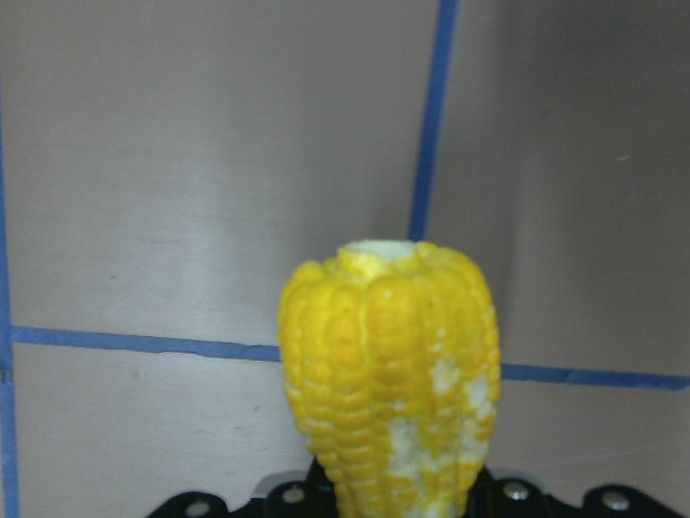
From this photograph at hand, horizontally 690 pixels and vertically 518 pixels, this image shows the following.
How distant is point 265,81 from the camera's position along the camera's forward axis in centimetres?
28.0

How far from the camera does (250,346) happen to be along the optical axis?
313 mm

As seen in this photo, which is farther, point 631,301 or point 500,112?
point 631,301

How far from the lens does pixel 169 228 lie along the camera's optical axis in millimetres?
296

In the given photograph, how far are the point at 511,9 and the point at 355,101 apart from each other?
0.309 ft

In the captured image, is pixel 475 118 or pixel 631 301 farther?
pixel 631 301

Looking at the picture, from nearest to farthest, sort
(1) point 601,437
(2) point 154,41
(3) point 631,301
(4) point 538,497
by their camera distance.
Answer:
(4) point 538,497
(2) point 154,41
(3) point 631,301
(1) point 601,437

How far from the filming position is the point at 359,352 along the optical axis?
12.3cm

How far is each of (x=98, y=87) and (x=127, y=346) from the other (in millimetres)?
148

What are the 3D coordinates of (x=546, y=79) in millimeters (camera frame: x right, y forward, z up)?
(109, 280, 97)

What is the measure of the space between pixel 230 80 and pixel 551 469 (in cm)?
30.8

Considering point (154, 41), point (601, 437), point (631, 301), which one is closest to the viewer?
point (154, 41)

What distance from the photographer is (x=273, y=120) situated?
0.285 meters

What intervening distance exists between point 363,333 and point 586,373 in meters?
0.250

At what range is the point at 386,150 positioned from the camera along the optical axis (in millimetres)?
289

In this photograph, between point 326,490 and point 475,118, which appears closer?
point 326,490

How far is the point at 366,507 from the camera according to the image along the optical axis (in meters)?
0.128

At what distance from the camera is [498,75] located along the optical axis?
10.98 inches

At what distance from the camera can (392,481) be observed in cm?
12.6

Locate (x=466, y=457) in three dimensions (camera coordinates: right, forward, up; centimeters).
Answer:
(2.9, 12.5, -4.8)

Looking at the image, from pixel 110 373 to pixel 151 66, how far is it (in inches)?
7.06

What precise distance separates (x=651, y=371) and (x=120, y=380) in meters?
0.325

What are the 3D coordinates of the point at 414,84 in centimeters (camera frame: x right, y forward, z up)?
(3.7, 28.1, 9.5)
